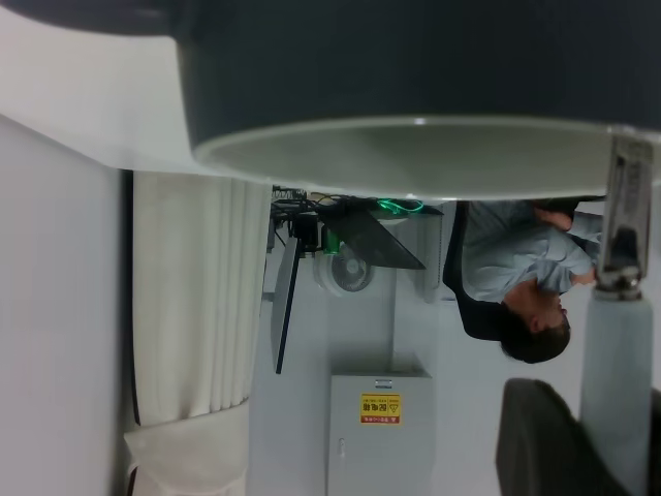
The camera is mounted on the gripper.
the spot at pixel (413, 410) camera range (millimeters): 3600
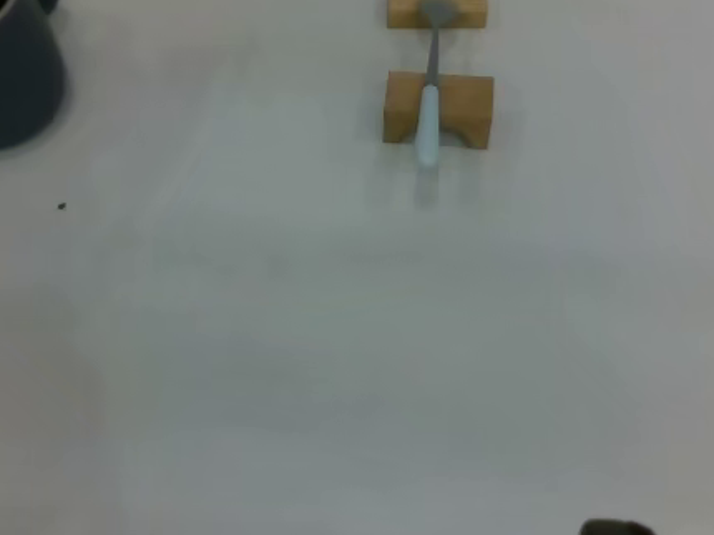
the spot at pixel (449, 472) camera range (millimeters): 492
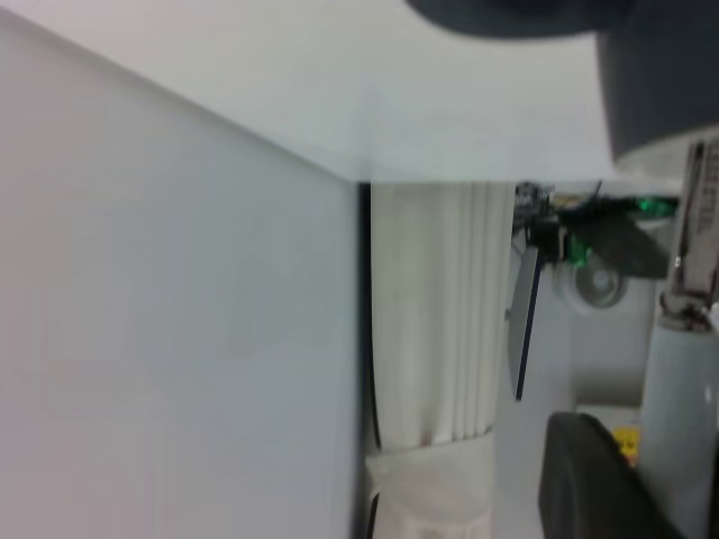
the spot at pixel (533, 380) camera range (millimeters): 3445
